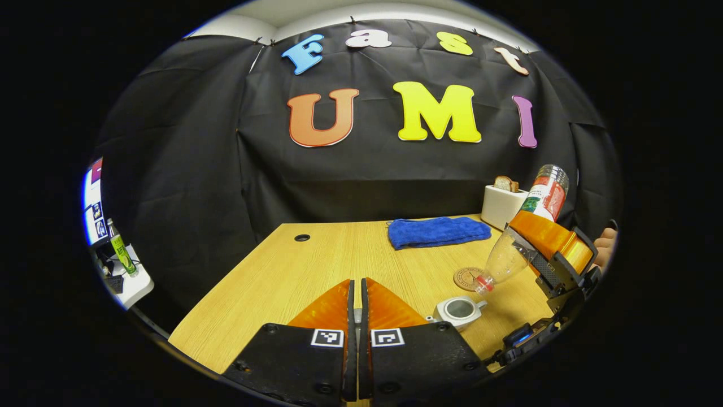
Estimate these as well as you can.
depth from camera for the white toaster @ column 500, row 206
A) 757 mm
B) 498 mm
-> B
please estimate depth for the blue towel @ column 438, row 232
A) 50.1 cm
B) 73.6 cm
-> A
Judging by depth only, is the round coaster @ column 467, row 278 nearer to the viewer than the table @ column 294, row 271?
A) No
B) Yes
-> B
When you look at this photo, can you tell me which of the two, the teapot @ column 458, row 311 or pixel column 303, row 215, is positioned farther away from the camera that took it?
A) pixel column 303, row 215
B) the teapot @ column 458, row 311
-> A
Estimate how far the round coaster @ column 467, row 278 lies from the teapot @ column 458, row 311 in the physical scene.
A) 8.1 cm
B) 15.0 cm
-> B
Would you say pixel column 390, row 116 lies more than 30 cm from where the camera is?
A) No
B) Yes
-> B
